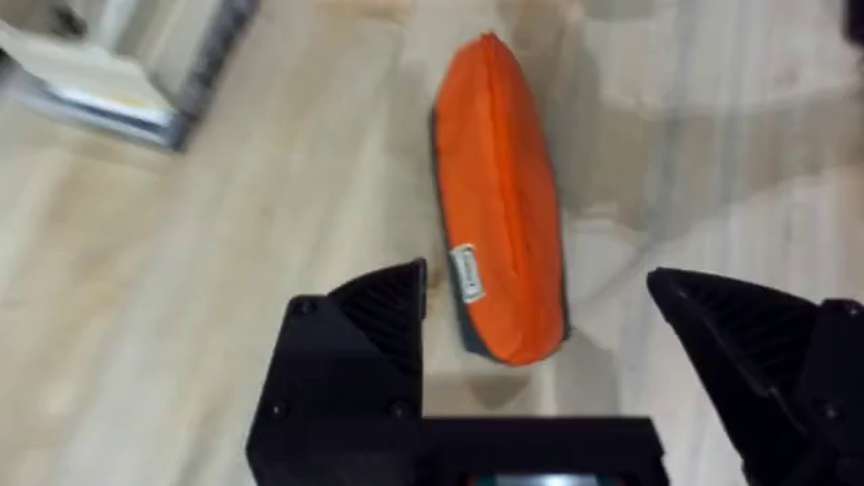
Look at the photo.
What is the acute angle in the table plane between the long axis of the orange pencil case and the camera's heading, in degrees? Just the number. 8
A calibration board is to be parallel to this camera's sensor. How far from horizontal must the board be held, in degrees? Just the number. 17
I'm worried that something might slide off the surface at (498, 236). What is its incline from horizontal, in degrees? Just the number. 60
